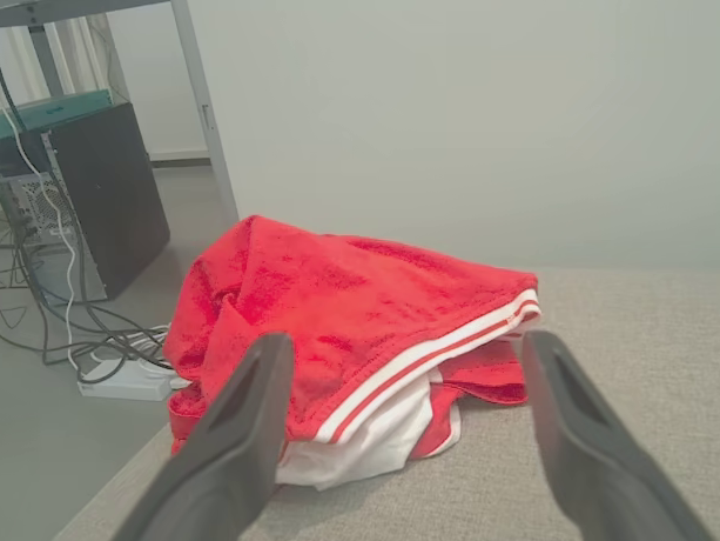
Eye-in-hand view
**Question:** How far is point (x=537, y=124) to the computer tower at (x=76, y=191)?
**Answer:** Roughly 109.9 cm.

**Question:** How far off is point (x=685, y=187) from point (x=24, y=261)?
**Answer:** Roughly 131.6 cm.

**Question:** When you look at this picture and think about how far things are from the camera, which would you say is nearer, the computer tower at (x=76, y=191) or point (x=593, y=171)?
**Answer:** Point (x=593, y=171).

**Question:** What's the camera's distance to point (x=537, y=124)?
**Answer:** Roughly 69.4 cm.

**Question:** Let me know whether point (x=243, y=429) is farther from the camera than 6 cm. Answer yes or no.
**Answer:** Yes.

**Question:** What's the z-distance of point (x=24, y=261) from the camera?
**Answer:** Roughly 133.5 cm.

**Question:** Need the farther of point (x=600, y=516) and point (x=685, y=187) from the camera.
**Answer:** Point (x=685, y=187).

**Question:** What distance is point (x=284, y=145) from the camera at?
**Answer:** Roughly 82.0 cm.

